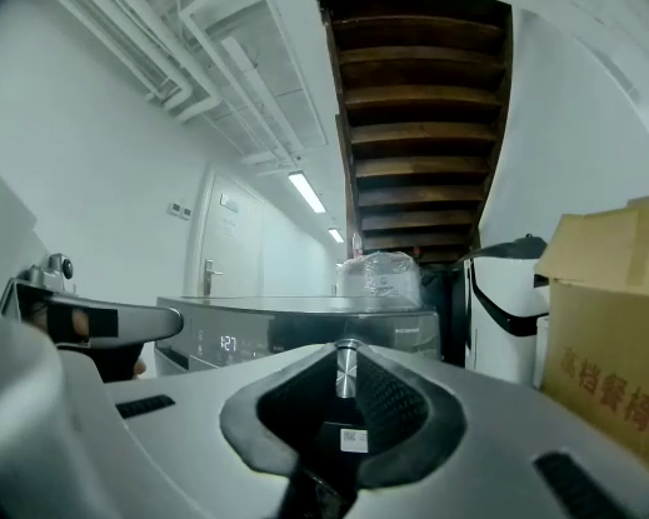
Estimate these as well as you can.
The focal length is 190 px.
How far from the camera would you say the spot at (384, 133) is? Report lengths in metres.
1.16m
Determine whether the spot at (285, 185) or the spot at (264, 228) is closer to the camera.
the spot at (264, 228)
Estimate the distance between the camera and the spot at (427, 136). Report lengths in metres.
1.08m
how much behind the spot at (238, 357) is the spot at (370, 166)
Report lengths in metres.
1.14m
